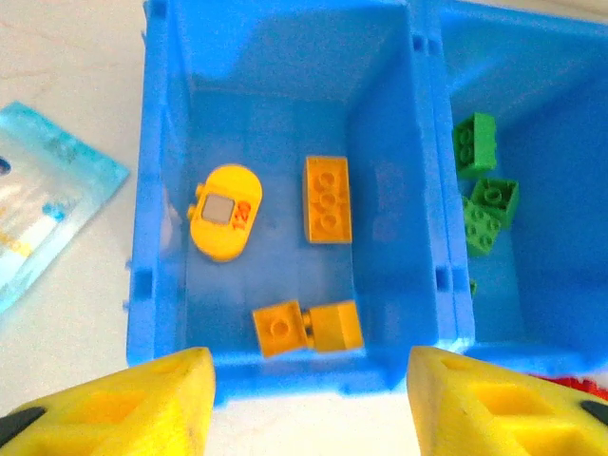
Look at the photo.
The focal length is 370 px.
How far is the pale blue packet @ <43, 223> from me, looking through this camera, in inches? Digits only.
9.6
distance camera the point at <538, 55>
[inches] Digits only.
10.4
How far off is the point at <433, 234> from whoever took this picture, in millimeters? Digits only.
192
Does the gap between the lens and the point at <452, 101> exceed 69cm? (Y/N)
N
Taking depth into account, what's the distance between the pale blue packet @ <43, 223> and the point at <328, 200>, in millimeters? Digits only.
194
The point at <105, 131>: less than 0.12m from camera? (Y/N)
N
